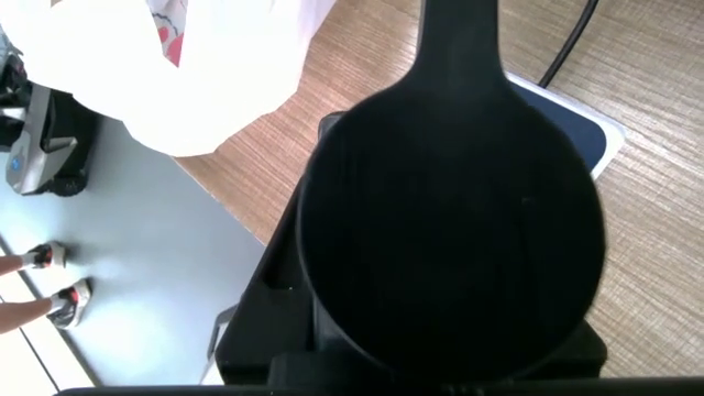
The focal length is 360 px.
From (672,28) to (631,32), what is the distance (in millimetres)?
17

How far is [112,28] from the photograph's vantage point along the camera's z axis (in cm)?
20.5

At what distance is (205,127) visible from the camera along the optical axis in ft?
0.874

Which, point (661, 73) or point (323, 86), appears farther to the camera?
point (323, 86)

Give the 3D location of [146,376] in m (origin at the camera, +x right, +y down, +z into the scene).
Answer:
(-0.825, 0.729, 1.430)

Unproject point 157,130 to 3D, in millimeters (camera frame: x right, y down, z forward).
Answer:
(-145, -49, 267)

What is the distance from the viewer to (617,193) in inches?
7.92

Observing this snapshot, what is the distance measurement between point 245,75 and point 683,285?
0.282 meters

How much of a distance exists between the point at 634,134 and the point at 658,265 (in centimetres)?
7.3

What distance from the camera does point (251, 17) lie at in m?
0.222

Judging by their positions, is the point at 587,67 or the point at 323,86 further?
the point at 323,86

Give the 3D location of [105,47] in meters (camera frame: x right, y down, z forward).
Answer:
(-0.147, -0.089, 0.212)

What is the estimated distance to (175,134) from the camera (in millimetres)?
271

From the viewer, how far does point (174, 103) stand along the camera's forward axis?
9.44 inches

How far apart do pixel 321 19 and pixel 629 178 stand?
0.230m

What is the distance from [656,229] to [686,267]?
24 millimetres

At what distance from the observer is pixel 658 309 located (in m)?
0.193

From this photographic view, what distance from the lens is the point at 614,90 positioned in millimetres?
203

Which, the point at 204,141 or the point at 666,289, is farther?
the point at 204,141

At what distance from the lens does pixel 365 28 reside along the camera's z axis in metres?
0.281

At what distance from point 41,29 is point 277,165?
17.6 centimetres
